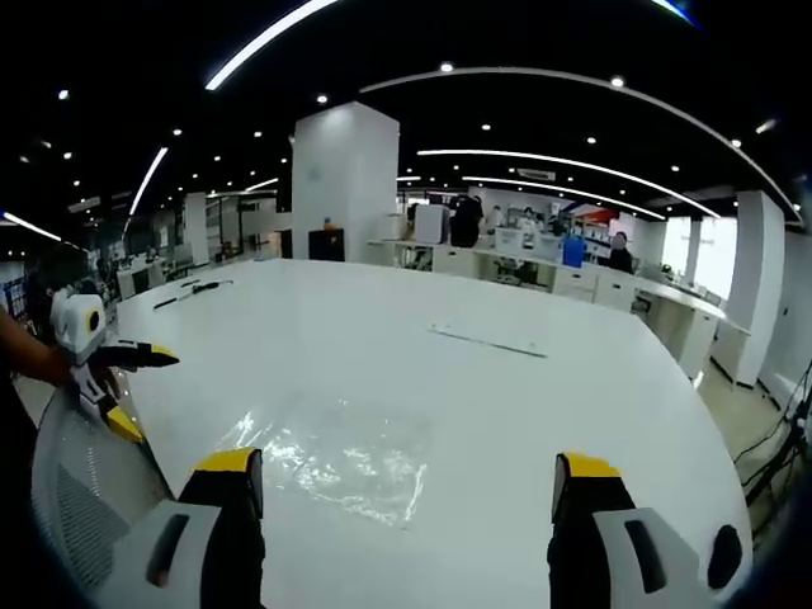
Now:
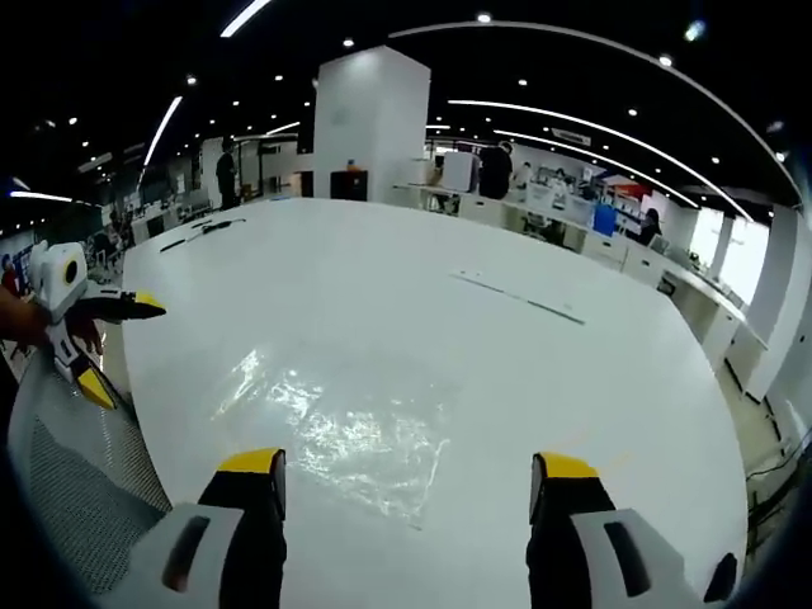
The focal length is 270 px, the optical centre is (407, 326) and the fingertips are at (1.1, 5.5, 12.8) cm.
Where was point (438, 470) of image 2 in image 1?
[419, 486]
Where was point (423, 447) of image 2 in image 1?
[405, 470]
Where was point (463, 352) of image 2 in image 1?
[438, 395]
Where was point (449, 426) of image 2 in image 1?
[427, 456]
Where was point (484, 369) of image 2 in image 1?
[456, 408]
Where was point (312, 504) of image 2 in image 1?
[312, 517]
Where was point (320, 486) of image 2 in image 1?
[318, 504]
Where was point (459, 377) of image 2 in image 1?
[434, 416]
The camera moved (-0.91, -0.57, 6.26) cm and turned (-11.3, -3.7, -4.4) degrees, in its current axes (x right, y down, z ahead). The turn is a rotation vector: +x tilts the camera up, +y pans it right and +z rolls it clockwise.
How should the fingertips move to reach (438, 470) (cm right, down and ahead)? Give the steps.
Match in image 1: (419, 486)
Lens distortion: too large to triangulate
Estimated depth ≈ 20.7 cm
Right of the camera ≈ 2.7 cm
Down from the camera ≈ 12.2 cm
Offset = (right, down, depth) - fingertips = (2.7, 12.2, 20.7) - (1.1, 5.5, 12.8) = (1.6, 6.7, 7.9) cm
Between the fingers? no
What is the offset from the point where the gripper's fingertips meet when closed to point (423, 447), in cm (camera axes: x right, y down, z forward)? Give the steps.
Match in image 1: (405, 470)
Lens distortion: too large to triangulate
Estimated depth ≈ 22.6 cm
Right of the camera ≈ 1.4 cm
Down from the camera ≈ 10.8 cm
Offset = (right, down, depth) - fingertips = (1.4, 10.8, 22.6) - (1.1, 5.5, 12.8) = (0.3, 5.3, 9.8) cm
Between the fingers? no
